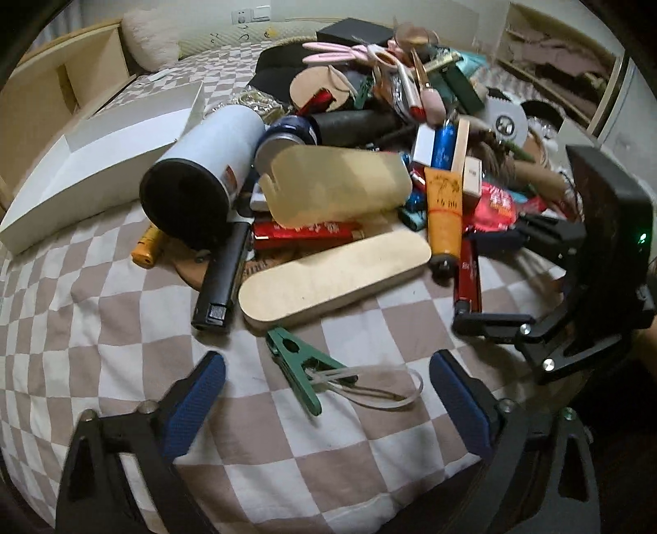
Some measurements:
line length the black stick near 223,279 to the red lighter near 468,275 (inches): 6.2
the red lighter near 468,275 depth (from camera) (inches): 6.1
the cream case near 332,275 camera range (inches): 5.8
the green clip near 296,365 depth value (inches): 4.7
